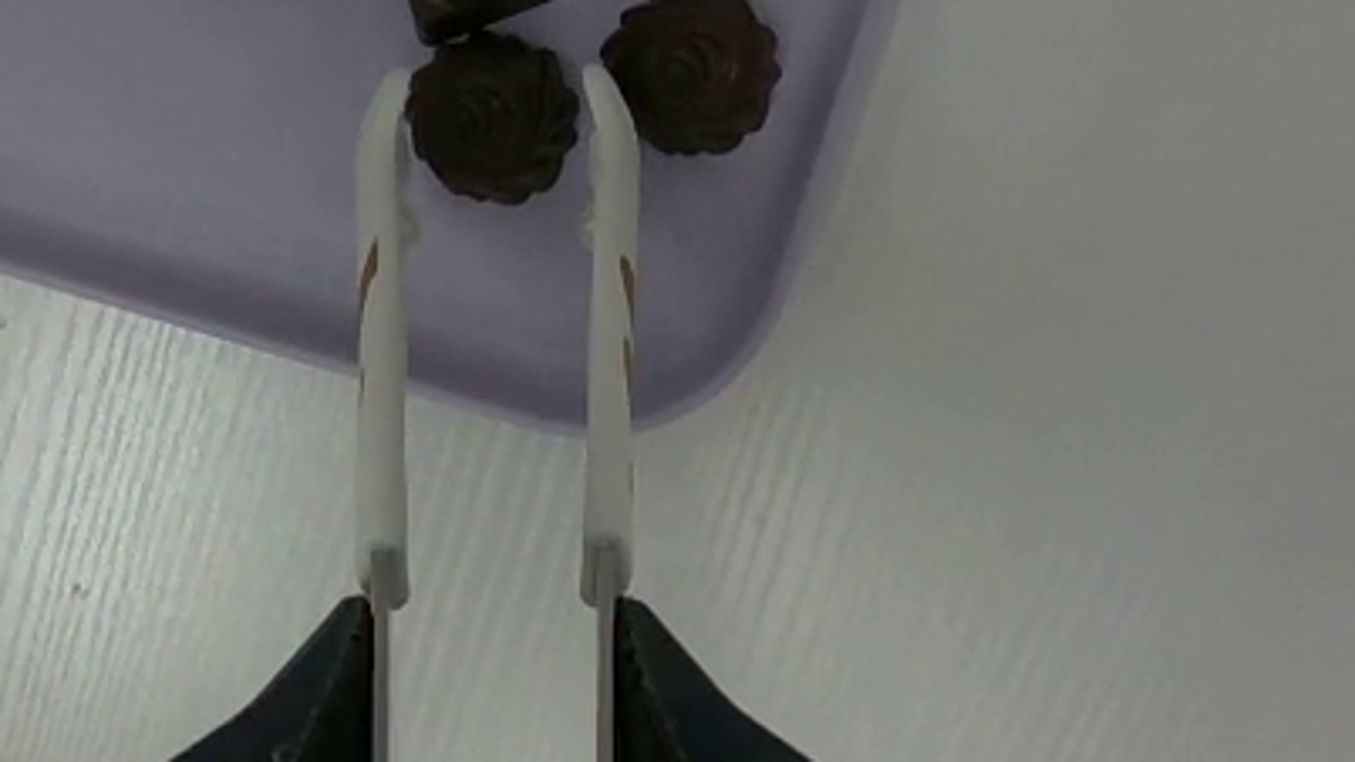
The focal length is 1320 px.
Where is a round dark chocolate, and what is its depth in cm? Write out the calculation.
Location: (696, 65)
Endpoints: (642, 4), (749, 134)
Apparent span = √((749 - 642)² + (134 - 4)²) = 168 px
Physical span ≈ 2.8 cm
Distance from the camera = focal length × physical span / apparent span = 1320 × 2.8 / 168 = 22.0 cm
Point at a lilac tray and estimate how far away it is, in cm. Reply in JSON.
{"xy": [89, 116], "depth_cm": 23.6}
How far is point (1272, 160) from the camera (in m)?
0.228
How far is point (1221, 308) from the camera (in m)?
0.233
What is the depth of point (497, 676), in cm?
25.6
